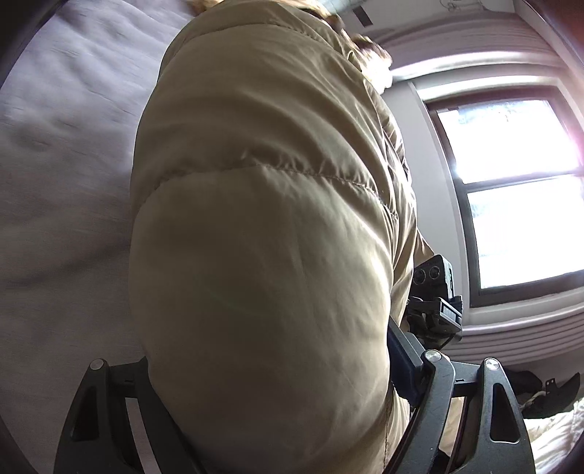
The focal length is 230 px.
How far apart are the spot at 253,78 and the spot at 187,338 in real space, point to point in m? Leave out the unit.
0.092
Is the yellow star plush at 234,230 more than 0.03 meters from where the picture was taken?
Not in view
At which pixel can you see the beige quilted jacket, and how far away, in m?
263,219, 0.061 meters
